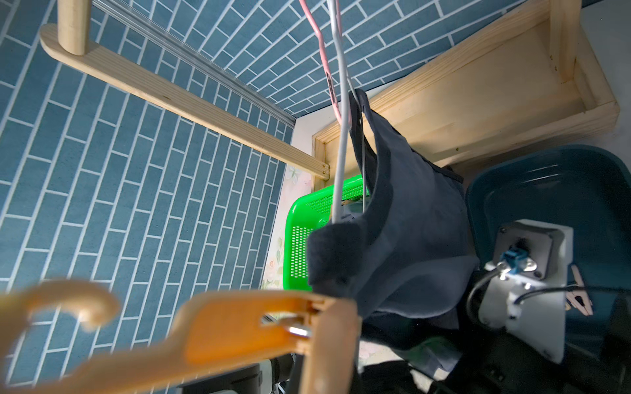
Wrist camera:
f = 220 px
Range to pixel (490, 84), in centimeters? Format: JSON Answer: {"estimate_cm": 44}
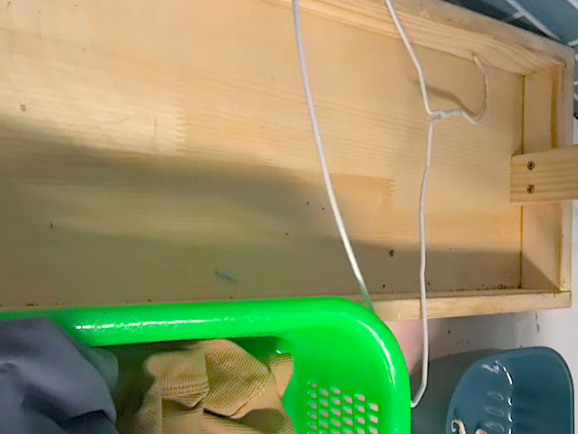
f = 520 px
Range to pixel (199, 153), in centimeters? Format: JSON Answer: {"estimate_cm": 37}
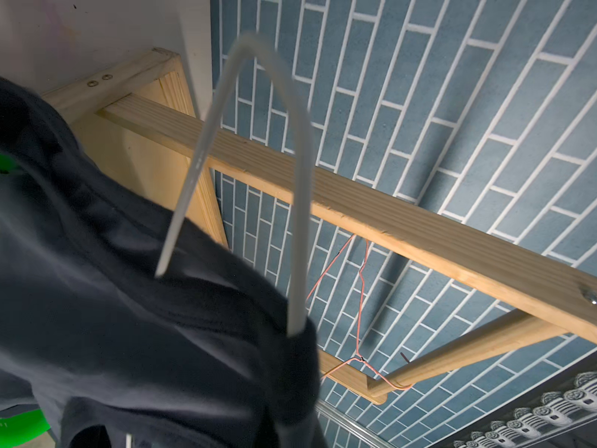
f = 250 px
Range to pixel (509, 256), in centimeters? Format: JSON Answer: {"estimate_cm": 21}
